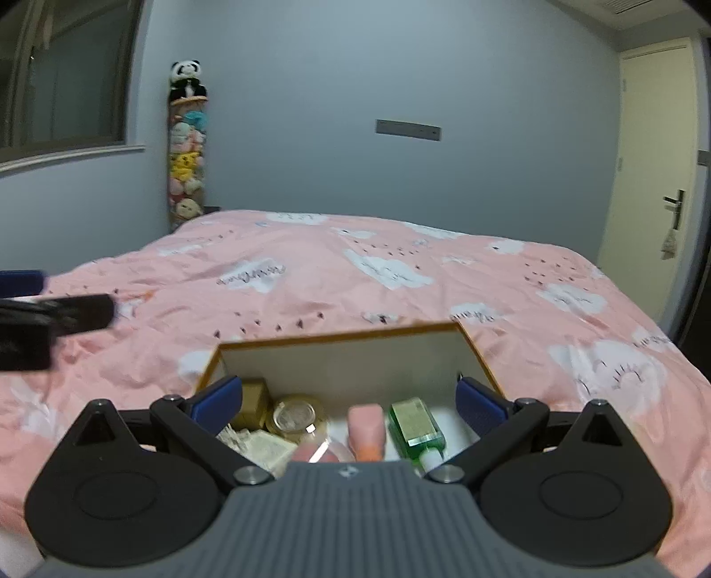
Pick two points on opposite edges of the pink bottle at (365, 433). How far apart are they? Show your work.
True span ≈ 4.1 cm
Opposite edges: (348, 434), (385, 432)
Span in pixels = sqrt((385 - 348)^2 + (434 - 432)^2) = 37 px
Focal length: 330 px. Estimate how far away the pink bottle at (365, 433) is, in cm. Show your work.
Distance from the camera = focal length * true span / span in pixels = 330 * 4.1 / 37 = 36.6 cm
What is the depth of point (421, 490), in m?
0.05
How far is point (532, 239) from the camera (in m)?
2.19
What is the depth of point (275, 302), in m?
0.68
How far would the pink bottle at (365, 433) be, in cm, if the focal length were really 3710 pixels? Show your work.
Distance from the camera = focal length * true span / span in pixels = 3710 * 4.1 / 37 = 411.1 cm
